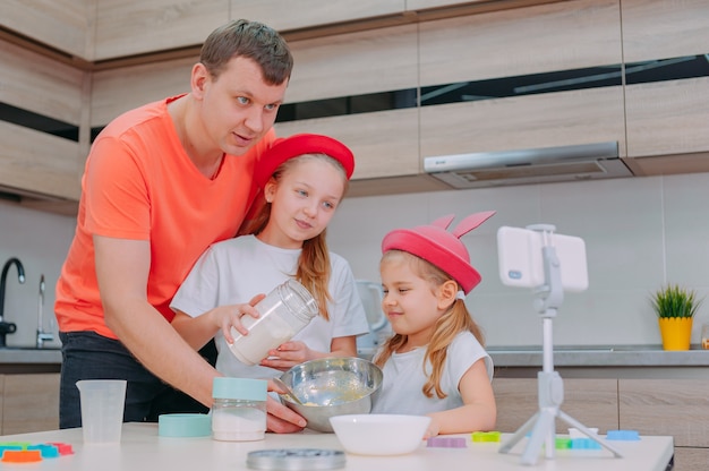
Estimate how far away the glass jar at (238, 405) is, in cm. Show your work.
Edges: (238, 378), (238, 441)
Physical size across the line of sight ≈ 8.8 cm
Size in the image = 441 - 378 = 63 px
Focal length ≈ 840 px
Depth = focal length × physical size / size in the image = 840 × 8.8 / 63 = 117.3 cm
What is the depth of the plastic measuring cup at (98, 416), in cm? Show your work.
Edges: (101, 379), (101, 444)
Physical size across the line of sight ≈ 8.7 cm
Size in the image = 444 - 379 = 65 px
Depth = focal length × physical size / size in the image = 840 × 8.7 / 65 = 112.4 cm
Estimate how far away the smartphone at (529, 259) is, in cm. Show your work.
Edges: (498, 255), (587, 262)
Physical size across the line of sight ≈ 10.3 cm
Size in the image = √((587 - 498)² + (262 - 255)²) = 89 px
Depth = focal length × physical size / size in the image = 840 × 10.3 / 89 = 97.2 cm
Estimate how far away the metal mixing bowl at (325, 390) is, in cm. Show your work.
Edges: (279, 379), (382, 379)
Physical size across the line of sight ≈ 17.9 cm
Size in the image = 382 - 279 = 103 px
Depth = focal length × physical size / size in the image = 840 × 17.9 / 103 = 146.0 cm
